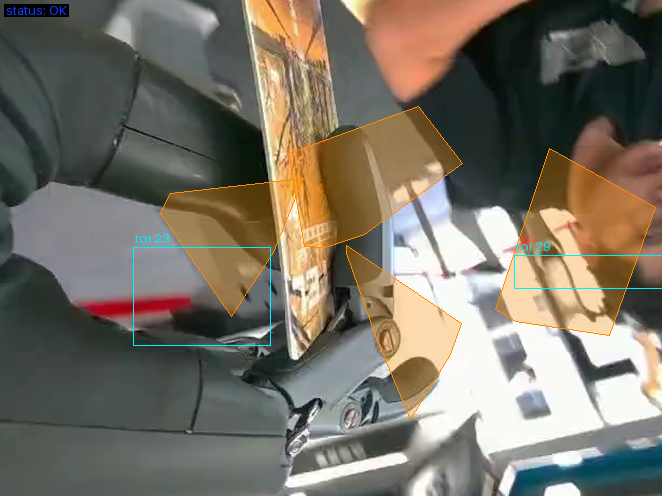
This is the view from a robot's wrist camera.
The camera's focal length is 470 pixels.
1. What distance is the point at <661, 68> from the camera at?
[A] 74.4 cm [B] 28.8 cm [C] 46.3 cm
[A]
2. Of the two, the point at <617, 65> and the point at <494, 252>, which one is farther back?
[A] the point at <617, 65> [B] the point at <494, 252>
[B]
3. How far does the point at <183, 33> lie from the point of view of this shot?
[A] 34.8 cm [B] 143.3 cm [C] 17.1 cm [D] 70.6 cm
[B]
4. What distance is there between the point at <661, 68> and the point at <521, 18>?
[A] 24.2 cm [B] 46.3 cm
[A]
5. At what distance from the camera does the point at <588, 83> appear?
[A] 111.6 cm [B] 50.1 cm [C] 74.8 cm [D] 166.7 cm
[C]
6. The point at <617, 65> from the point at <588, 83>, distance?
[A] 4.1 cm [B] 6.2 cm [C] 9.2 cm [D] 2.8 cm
[B]
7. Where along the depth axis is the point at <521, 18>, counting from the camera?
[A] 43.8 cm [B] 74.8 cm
[B]
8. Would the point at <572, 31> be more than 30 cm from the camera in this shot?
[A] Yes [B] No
[A]
